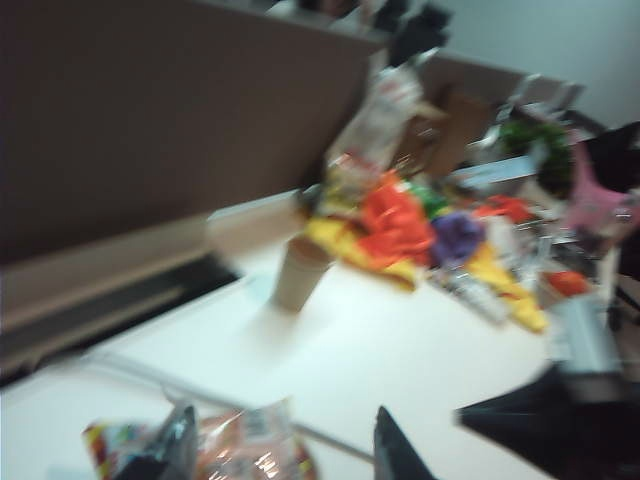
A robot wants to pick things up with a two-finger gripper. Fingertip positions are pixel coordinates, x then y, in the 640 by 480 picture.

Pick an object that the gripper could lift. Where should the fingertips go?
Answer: [[275, 255], [332, 280]]

